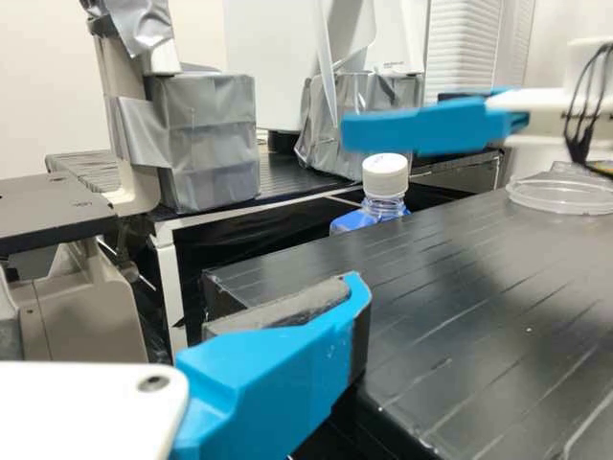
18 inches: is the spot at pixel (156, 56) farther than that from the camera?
nope
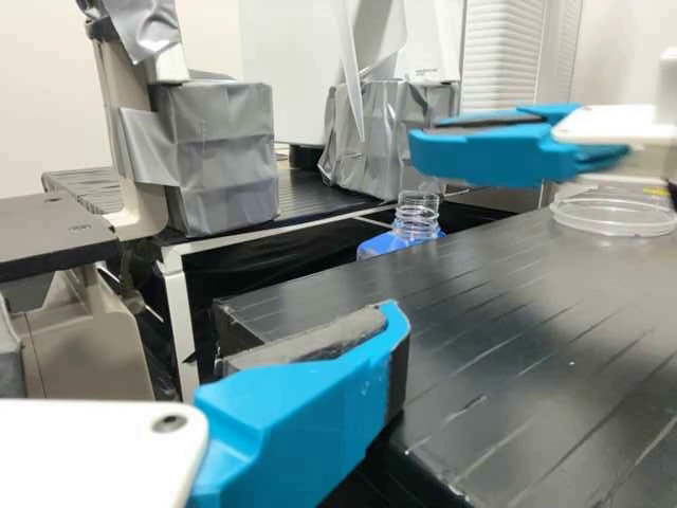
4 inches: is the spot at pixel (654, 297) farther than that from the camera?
yep
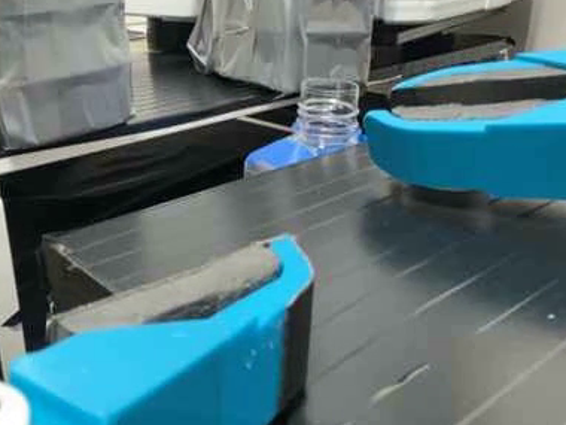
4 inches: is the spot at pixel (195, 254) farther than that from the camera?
yep
